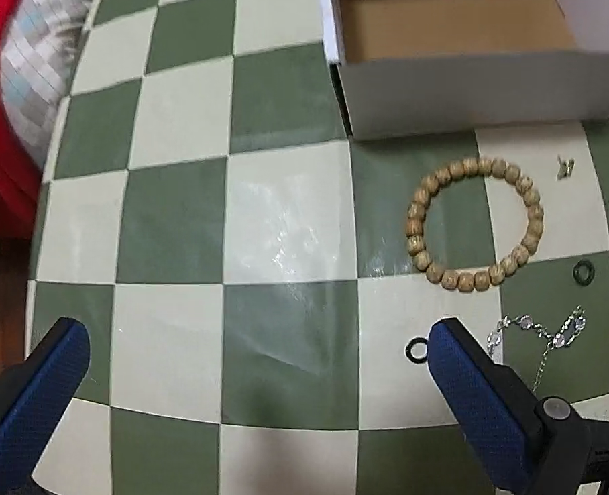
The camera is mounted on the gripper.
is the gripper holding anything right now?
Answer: no, its blue-padded jaws are open and there's nothing gripped between them.
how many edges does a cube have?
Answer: 12 edges
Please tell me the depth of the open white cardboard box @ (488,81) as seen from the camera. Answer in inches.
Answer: Close to 6.8 inches.
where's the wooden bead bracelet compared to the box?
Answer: the bead bracelet is lying on the checkered surface next to the box, just below it in the picture.
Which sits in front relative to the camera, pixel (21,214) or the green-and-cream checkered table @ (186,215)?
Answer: The green-and-cream checkered table @ (186,215) is nearer.
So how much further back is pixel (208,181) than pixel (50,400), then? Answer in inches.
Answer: Looks like 6.5 inches.
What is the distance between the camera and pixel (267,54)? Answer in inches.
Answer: Its depth is about 10.2 inches.
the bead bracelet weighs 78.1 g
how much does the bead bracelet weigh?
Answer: the bead bracelet weighs 78.1 g.
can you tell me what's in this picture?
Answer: it shows an open box, a wooden bead bracelet, a silvery chain with clear stones, two small dark rings and a tiny gold-colored piece on a green and cream checkered surface, with two blue gripper jaws at the bottom edge.
